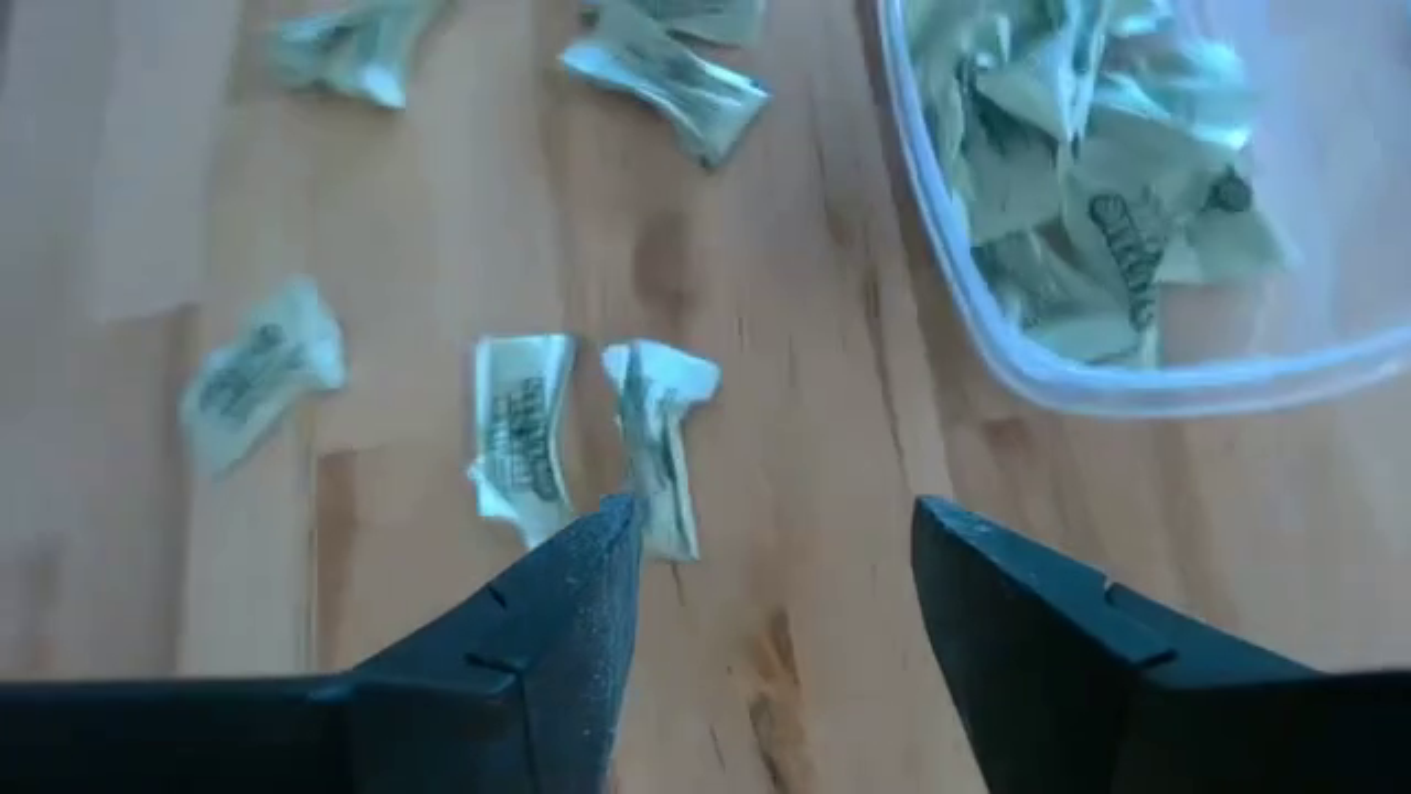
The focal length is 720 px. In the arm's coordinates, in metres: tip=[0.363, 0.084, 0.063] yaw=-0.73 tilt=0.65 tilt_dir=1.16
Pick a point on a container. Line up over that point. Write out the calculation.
Container: at (1282, 340)
Spot straight below the gripper: (830, 545)
Gap right in the picture ≈ 0.107 m
Gap up in the picture ≈ 0.046 m
Picture right, in the arm's axes = (cos(yaw), sin(yaw)) = (cos(-0.73), sin(-0.73)) = (0.745, -0.667)
Picture up, in the arm's axes = (-sin(yaw), cos(yaw)) = (0.667, 0.745)
Move = gap right × picture right + gap up × picture up = 0.107 × (0.745, -0.667) + 0.046 × (0.667, 0.745) = (0.110, -0.037) m
New position = tip + move = (0.363, 0.084) + (0.110, -0.037) = (0.473, 0.047) m
Distance to move = √(0.110² + (-0.037)²) = 0.116 m
Lined up to begin with (within 0.02 m)? 0.116 ≥ 0.02, so no
